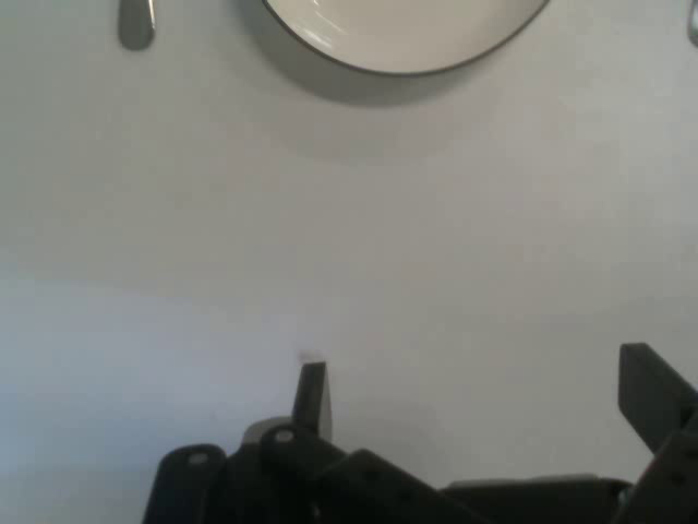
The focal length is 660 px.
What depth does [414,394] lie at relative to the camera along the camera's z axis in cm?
37.6

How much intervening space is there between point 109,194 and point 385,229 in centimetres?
16.1

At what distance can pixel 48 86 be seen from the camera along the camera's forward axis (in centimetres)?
38.4

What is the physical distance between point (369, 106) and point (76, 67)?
170mm

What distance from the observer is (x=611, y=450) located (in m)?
0.370

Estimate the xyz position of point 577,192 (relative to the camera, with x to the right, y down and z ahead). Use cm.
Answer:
(12.6, -3.8, 36.6)

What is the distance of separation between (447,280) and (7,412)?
0.886 feet

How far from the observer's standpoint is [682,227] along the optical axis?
363 mm

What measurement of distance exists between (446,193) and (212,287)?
14.5 cm

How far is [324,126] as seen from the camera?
374mm

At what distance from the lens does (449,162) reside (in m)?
0.370

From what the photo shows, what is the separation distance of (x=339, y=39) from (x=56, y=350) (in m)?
0.241

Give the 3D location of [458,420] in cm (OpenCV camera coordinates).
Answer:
(6.2, 9.1, 37.5)

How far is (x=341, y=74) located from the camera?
37.3 cm

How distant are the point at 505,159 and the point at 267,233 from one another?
14.0 cm

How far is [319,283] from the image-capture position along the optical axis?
37.7 cm

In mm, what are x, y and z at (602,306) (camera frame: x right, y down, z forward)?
(140, 25, 367)

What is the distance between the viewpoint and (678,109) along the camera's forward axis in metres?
0.361
